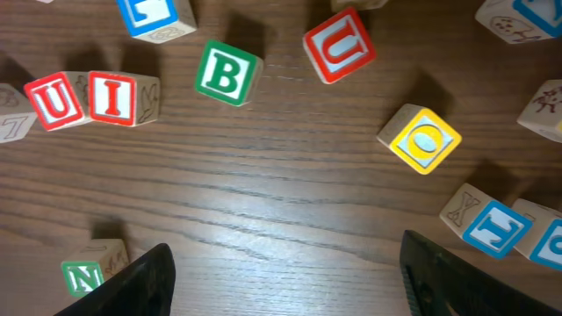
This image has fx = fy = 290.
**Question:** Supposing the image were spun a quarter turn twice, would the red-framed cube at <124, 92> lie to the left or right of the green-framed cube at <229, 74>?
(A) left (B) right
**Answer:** (B) right

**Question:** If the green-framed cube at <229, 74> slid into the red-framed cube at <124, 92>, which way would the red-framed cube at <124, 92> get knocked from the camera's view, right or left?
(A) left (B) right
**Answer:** (A) left

